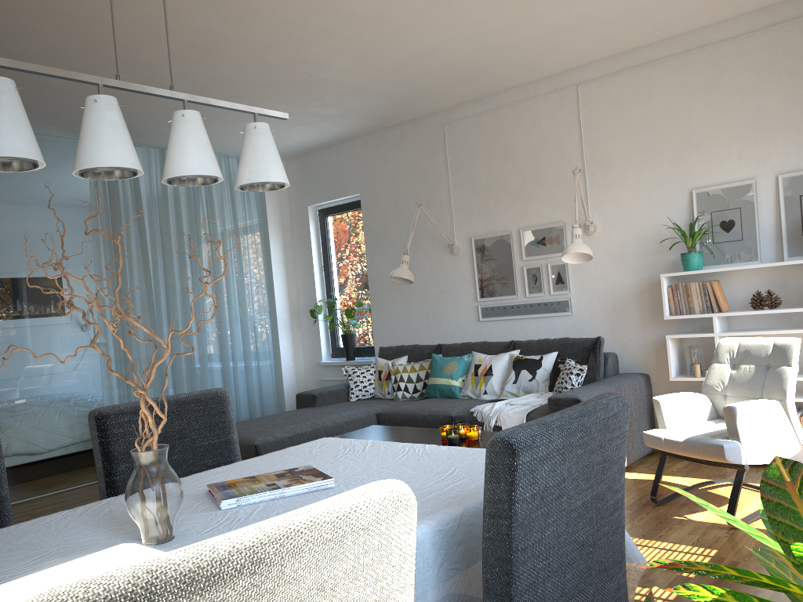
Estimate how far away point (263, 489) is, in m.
1.694
